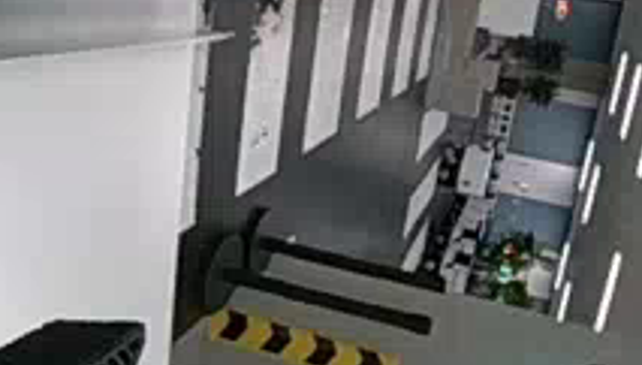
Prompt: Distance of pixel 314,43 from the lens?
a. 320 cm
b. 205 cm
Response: a. 320 cm

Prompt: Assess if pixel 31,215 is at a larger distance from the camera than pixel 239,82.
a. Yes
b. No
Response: b. No

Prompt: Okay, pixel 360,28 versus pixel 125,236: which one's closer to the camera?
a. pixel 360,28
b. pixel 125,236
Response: b. pixel 125,236

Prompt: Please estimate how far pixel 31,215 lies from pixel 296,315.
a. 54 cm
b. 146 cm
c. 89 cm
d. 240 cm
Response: d. 240 cm

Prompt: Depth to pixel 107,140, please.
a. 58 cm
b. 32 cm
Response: a. 58 cm

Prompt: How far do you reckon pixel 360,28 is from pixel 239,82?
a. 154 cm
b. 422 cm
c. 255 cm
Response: a. 154 cm

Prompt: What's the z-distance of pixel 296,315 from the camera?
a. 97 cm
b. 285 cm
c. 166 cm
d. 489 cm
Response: b. 285 cm

